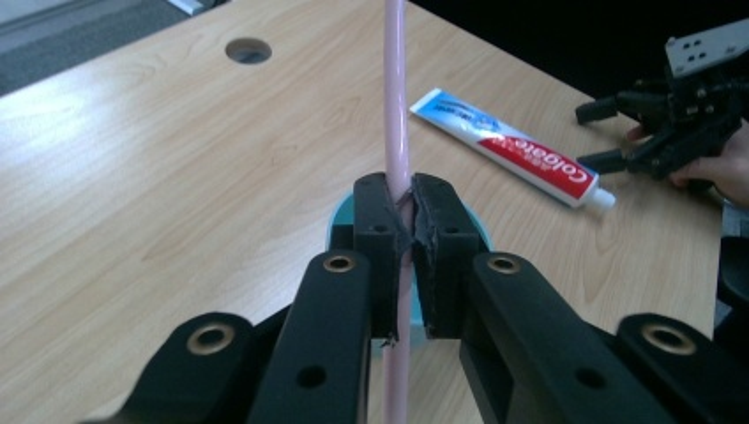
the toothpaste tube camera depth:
14.0 in.
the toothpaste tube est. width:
1.4 in.
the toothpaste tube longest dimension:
8.2 in.
